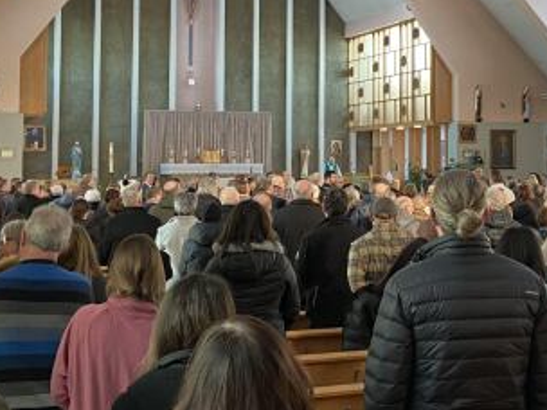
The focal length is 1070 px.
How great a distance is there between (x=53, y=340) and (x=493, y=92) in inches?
788

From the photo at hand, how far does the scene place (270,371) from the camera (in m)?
1.93

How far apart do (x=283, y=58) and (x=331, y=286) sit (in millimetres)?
21228

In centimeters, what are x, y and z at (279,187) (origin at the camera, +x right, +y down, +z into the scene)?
(8, -19, 1197)

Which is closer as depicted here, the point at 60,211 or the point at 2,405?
the point at 2,405

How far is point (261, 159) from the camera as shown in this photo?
2685 centimetres

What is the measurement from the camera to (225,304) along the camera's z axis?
2.77m

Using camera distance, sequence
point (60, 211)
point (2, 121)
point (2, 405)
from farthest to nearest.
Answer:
point (2, 121) > point (60, 211) > point (2, 405)

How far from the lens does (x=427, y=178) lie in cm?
2011

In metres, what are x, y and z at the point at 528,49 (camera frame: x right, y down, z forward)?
(5.51, -3.39, 22.88)

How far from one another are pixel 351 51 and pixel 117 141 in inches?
249

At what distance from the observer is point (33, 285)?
13.0 feet

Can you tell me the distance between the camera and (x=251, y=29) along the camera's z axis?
89.4 ft

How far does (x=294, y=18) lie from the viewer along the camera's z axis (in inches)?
1079

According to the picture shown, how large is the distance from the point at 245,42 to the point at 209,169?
141 inches

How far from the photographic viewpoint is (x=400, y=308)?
118 inches

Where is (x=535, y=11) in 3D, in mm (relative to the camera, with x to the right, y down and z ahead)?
(4768, -3540, 19244)

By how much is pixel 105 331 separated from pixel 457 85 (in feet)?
66.0

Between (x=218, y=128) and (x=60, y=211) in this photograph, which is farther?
(x=218, y=128)

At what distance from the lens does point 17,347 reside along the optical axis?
391 centimetres

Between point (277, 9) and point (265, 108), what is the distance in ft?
8.22

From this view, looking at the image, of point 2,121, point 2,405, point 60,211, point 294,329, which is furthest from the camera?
point 2,121
